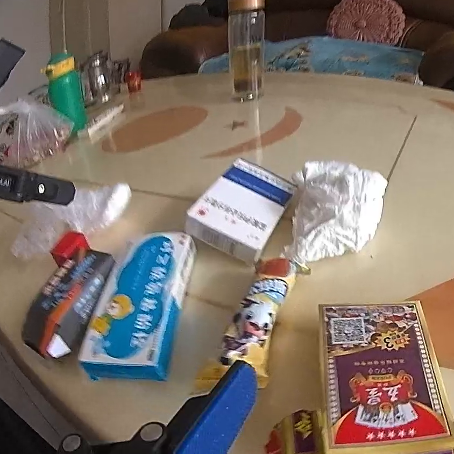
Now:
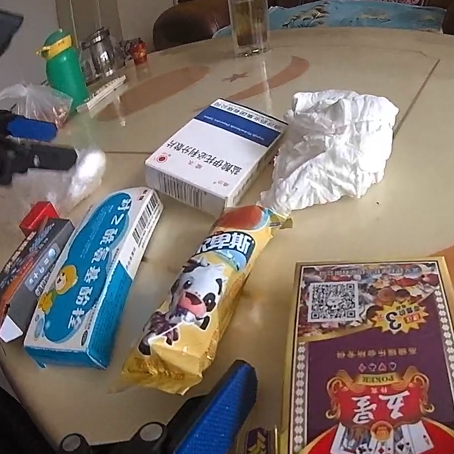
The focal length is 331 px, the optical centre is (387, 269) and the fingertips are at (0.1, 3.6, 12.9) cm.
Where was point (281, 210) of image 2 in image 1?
[301, 261]
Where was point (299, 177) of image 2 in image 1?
[316, 237]
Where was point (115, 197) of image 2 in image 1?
[155, 239]
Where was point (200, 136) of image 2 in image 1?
[230, 194]
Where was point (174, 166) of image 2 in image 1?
[212, 220]
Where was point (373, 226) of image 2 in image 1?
[369, 274]
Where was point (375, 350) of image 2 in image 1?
[378, 360]
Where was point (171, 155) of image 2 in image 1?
[209, 210]
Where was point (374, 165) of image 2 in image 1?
[369, 227]
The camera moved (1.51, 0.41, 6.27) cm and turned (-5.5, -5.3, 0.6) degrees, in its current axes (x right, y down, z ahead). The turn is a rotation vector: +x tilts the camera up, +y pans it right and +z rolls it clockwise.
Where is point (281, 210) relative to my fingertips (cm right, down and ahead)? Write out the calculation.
In image 1: (301, 261)
Lens distortion: small
Corrected for the turn = (301, 261) rotated by (5.5, 5.3, -0.6) degrees = (332, 230)
Shift in x = 332 - 281 = 51 px
Pixels from centre = 332 - 387 = -55 px
Depth = (focal length * move right - pixels from centre * move ahead) / shift = (331 * 1.51 - (-55) * 6.27) / 51 = (499.81 - (-344.85)) / 51 = 844.66 / 51 = 16.6 cm
Right of the camera: about -5.6 cm
Down from the camera: about -3.1 cm
From the fingertips = (right, down, depth) - fingertips = (-5.6, -3.1, 16.6) - (0.1, 3.6, 12.9) = (-5.7, -6.7, 3.7) cm
Between the fingers? no
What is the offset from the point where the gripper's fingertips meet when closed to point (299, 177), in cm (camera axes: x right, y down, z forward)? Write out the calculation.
In image 1: (316, 237)
Lens distortion: small
Corrected for the turn = (316, 237) rotated by (5.5, 5.3, -0.6) degrees = (346, 206)
Shift in x = 346 - 299 = 47 px
Pixels from centre = 346 - 387 = -41 px
Depth = (focal length * move right - pixels from centre * move ahead) / shift = (331 * 1.51 - (-41) * 6.27) / 47 = (499.81 - (-257.07)) / 47 = 756.88 / 47 = 16.1 cm
Right of the camera: about -4.5 cm
Down from the camera: about -4.7 cm
From the fingertips = (right, down, depth) - fingertips = (-4.5, -4.7, 16.1) - (0.1, 3.6, 12.9) = (-4.6, -8.3, 3.2) cm
Between the fingers? no
